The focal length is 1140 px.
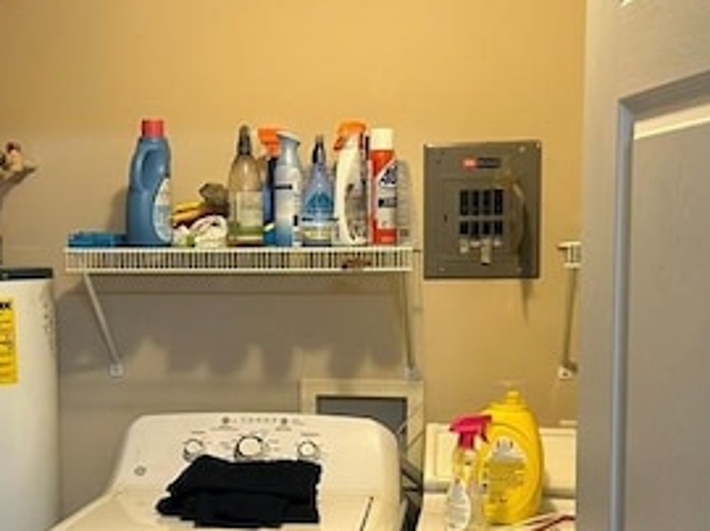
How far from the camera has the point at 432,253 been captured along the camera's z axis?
105 inches

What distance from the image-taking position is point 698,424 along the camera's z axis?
1029 mm

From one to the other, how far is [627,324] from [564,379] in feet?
4.69

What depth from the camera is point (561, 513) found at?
2234mm

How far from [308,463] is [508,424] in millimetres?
429

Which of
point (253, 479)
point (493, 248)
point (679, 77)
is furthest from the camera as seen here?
point (493, 248)

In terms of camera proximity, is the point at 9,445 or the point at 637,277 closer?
the point at 637,277

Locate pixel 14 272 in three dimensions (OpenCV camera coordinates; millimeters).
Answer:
(-734, 14, 2408)

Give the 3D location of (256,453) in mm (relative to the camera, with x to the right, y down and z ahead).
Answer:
(-212, 405, 2409)

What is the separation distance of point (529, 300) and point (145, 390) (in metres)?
0.94

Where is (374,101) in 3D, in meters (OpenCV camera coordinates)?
(0.04, -0.38, 2.69)

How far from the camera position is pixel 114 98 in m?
2.76

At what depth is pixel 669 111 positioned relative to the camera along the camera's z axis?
113cm

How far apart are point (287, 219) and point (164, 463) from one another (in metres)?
0.60

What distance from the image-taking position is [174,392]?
2736 millimetres

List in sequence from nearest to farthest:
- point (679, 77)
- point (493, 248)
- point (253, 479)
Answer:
1. point (679, 77)
2. point (253, 479)
3. point (493, 248)

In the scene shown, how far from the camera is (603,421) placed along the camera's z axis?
1250mm

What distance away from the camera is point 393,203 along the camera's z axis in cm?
251

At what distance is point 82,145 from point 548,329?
1198mm

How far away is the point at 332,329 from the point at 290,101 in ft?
1.80

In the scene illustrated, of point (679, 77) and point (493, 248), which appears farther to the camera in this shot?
point (493, 248)

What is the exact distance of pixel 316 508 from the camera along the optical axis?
219 cm
